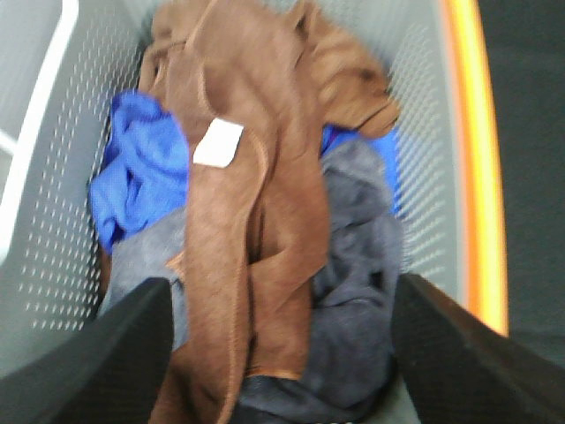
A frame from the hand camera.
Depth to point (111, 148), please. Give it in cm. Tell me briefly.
Approximately 36.2 centimeters.
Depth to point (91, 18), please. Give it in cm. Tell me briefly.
Approximately 32.7 centimeters.
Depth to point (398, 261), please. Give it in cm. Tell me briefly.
Approximately 32.4 centimeters.
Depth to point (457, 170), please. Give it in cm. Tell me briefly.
Approximately 24.8 centimeters.
